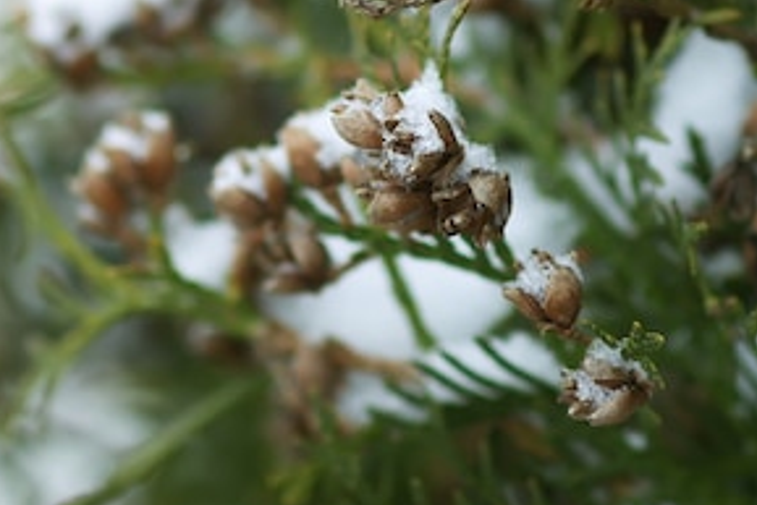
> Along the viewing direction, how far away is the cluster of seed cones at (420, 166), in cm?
31.3 cm
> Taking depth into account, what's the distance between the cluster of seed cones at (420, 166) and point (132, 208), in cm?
8.9 cm
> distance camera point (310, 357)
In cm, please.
39.3 cm
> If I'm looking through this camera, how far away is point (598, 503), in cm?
38.9 cm
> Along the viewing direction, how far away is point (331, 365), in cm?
39.7 cm
